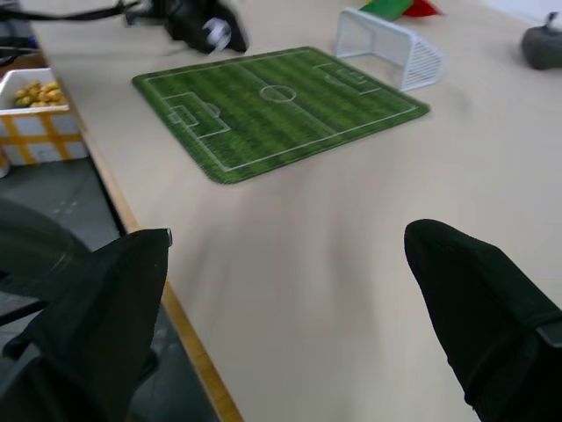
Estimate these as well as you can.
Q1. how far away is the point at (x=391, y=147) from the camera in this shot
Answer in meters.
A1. 0.285 meters.

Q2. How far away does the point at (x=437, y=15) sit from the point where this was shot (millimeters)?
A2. About 610 millimeters from the camera.

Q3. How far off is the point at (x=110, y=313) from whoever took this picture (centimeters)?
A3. Its depth is about 6.5 centimeters.

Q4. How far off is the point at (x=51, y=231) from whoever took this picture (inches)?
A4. About 18.2 inches from the camera.

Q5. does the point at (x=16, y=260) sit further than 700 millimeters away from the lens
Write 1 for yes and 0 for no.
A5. 0

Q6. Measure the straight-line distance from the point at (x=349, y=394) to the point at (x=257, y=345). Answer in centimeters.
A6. Straight line: 4.4 centimeters.

